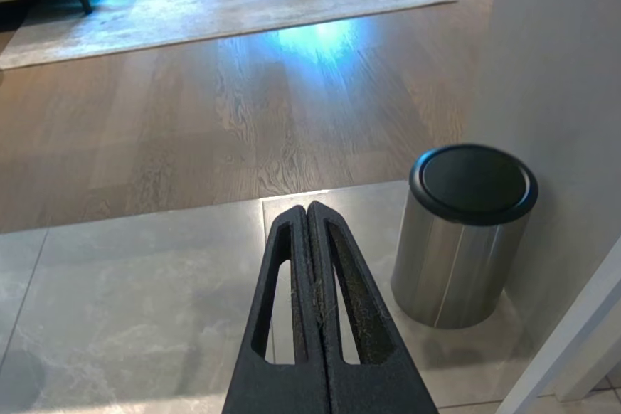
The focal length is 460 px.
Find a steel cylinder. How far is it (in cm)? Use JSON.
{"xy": [462, 237], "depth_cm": 72.0}
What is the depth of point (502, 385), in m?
0.810
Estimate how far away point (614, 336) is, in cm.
64.0
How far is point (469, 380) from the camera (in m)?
0.825
